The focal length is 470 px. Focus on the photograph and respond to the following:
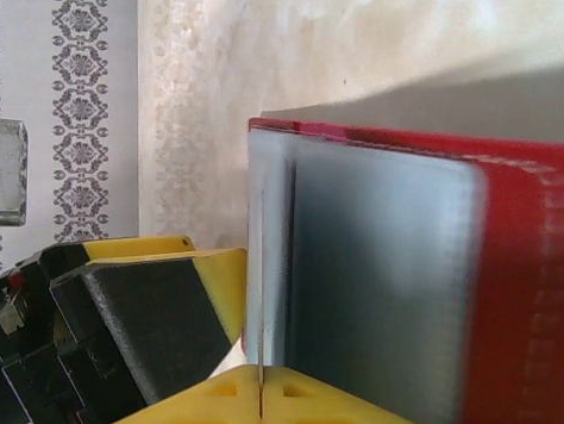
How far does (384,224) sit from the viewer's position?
0.306 ft

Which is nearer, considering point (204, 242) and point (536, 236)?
point (536, 236)

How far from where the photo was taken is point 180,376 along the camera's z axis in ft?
0.521

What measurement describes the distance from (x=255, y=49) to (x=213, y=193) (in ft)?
0.301

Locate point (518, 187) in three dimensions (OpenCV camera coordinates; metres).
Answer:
(0.031, -0.003, 0.063)

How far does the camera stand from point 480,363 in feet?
0.235

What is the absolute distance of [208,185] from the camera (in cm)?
27.4

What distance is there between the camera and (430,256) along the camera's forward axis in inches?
3.21

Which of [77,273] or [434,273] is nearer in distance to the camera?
[434,273]

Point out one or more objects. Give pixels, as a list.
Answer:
- thin card (256, 268)

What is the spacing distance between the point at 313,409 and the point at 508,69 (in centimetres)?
6.8

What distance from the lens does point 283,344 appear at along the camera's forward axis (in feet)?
0.444

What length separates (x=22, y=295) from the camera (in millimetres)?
183

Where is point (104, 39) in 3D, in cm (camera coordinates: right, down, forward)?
(-24.2, -23.4, 62.4)

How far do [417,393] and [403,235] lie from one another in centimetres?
2.9

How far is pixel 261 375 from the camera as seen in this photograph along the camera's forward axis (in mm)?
84

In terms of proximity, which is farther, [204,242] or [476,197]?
[204,242]

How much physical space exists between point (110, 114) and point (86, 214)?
5.50 inches
